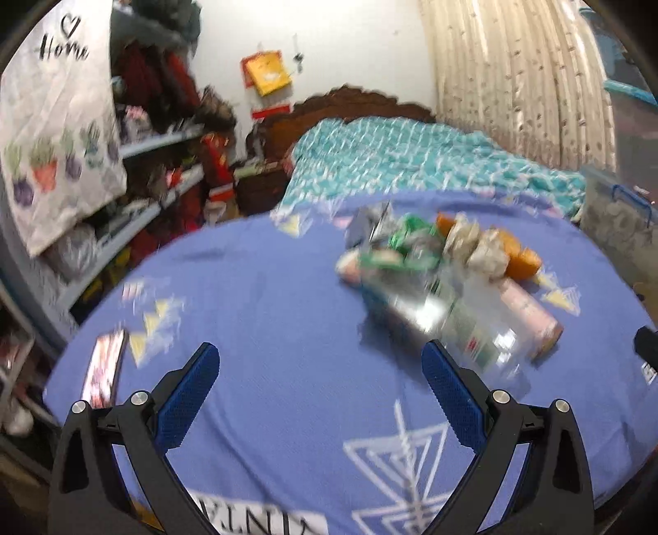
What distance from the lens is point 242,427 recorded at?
199 millimetres

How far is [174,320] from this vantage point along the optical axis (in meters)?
0.336

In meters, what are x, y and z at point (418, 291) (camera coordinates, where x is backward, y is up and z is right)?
(-0.227, -0.014, 0.090)

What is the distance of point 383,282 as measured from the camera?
245 millimetres

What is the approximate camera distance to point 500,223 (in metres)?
0.478

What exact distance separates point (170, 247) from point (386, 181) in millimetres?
791

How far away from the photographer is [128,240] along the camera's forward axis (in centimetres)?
89.8

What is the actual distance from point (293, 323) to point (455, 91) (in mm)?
2423

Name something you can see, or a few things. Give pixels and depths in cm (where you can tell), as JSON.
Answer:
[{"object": "orange peel", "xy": [522, 259], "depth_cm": 28.2}, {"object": "phone", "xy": [103, 370]}, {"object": "clear plastic bottle", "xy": [473, 329]}, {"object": "blue cloth", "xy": [247, 296], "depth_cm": 36.9}, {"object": "pink box", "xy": [530, 312], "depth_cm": 22.6}]

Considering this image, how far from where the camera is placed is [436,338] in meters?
0.197

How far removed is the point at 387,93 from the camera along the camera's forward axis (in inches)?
74.63

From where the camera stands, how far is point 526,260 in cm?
28.1

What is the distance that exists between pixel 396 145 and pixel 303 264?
1.664m

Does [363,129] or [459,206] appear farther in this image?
[363,129]

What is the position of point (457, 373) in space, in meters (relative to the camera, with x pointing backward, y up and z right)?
(-0.080, -0.036, 0.050)

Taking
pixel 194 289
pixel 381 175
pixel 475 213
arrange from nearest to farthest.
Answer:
pixel 194 289, pixel 475 213, pixel 381 175

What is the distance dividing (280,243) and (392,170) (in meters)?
0.787

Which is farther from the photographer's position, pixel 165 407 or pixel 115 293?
pixel 115 293
